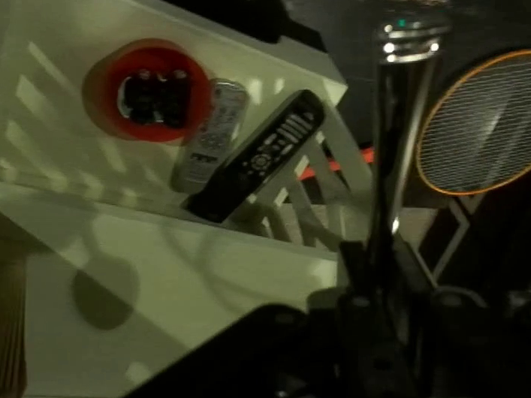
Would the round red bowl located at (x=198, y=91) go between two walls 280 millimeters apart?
yes
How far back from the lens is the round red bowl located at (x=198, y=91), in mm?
616
